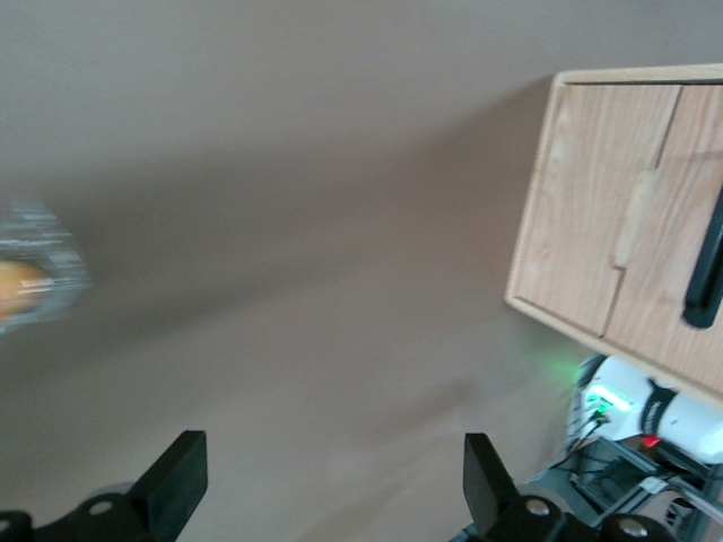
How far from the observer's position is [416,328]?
0.619 meters

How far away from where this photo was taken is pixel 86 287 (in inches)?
15.11

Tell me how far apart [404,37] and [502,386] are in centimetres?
58.8

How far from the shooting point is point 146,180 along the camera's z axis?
1.259 ft

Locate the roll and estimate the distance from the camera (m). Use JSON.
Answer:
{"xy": [23, 288], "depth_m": 0.347}

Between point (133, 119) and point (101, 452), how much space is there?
32.4 cm

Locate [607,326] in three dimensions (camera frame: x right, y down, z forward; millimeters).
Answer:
(313, 64, 562)

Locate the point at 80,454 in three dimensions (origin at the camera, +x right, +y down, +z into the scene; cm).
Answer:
(-27.8, 17.4, 42.6)

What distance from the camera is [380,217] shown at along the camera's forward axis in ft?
1.722

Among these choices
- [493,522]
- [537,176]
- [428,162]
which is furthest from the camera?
[537,176]

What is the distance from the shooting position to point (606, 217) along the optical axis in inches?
21.67

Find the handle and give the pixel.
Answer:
(706, 277)

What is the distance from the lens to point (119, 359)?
1.373ft

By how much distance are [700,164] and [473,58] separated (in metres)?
0.270

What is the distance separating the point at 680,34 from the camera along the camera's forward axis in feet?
2.331

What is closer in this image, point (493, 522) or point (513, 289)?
point (493, 522)

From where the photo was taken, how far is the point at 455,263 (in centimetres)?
61.7

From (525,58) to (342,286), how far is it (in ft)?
1.227

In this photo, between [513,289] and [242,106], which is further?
[513,289]
